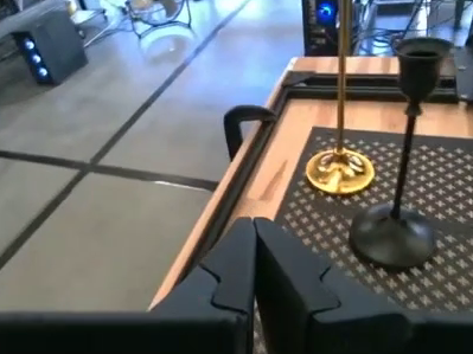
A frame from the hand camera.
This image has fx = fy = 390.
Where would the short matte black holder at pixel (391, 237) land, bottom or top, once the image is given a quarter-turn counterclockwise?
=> top
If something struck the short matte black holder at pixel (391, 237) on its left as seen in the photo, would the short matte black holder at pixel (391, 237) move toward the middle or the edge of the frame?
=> the edge
